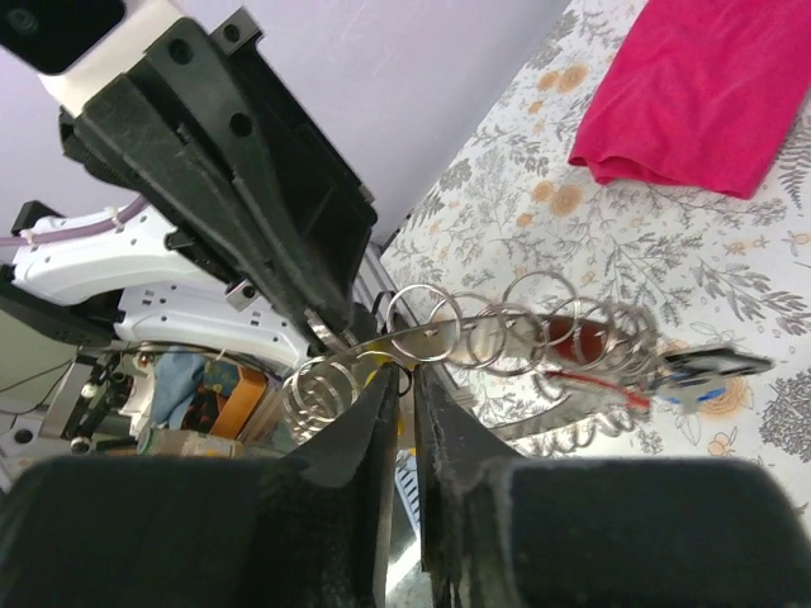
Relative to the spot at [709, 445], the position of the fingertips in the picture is higher.
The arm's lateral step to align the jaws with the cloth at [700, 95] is 26.1 cm to the right.
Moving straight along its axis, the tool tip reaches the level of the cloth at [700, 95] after 35.1 cm.
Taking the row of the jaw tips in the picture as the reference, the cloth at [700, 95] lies above it.
